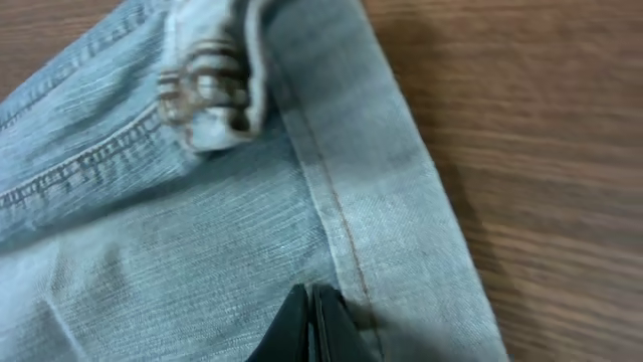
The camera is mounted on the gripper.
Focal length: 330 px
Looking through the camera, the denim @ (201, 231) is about 115 mm away.
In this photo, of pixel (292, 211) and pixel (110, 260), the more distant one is pixel (110, 260).
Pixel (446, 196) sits 87 mm from the camera.
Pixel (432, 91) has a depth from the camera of 93 mm.
